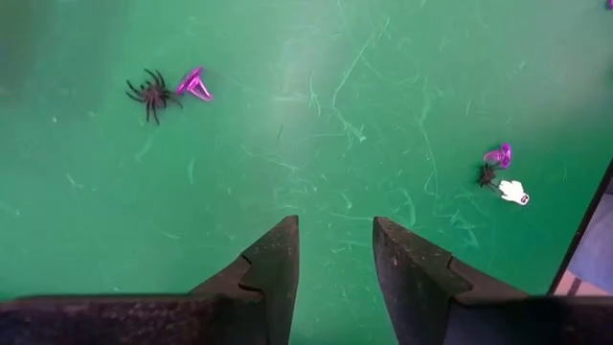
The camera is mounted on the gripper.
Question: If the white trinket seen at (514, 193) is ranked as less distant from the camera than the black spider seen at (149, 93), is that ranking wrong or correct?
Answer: wrong

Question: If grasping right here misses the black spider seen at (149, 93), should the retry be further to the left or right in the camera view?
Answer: left

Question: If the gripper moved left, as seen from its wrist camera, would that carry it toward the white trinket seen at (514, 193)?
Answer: no

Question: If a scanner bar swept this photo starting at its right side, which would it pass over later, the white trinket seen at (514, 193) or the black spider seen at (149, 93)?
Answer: the black spider

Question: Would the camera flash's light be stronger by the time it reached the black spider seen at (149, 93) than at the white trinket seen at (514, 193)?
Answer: yes

